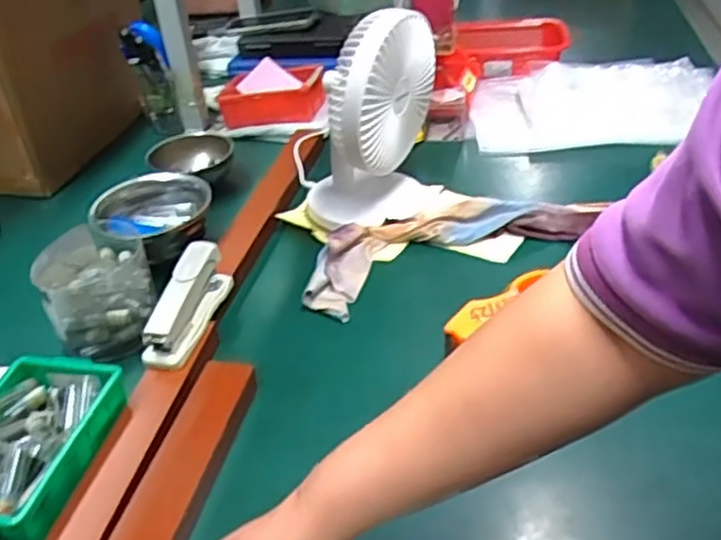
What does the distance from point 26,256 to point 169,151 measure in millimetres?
218

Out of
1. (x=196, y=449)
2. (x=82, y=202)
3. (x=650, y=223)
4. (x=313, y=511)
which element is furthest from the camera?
(x=82, y=202)

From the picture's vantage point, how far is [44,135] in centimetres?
110.6

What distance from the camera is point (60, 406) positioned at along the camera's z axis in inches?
21.76

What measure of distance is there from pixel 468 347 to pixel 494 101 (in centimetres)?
69.9

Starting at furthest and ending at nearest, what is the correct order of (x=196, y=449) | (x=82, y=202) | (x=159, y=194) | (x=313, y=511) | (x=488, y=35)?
(x=488, y=35), (x=82, y=202), (x=159, y=194), (x=196, y=449), (x=313, y=511)

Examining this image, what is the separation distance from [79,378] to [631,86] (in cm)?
77.7

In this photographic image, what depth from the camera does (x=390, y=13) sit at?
0.67 m

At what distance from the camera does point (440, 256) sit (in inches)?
28.65

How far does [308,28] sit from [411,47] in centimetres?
48.4

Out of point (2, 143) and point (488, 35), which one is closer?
point (2, 143)

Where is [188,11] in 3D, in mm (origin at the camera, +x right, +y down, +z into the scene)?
(-392, -588, 1550)

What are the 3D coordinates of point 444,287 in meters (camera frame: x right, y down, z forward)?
(0.084, 0.017, 0.695)

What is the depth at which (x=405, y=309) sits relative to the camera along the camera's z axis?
675mm

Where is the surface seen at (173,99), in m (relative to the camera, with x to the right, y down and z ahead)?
(-0.272, -0.248, 0.992)

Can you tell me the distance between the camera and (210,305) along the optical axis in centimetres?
64.4

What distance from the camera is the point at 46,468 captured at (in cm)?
48.0

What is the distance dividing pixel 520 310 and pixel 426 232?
377 millimetres

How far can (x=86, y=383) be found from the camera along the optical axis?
21.54 inches

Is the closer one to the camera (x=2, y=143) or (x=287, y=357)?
(x=287, y=357)

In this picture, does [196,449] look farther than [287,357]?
No

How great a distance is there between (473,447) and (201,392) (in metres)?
0.27

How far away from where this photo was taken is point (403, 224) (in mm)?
740
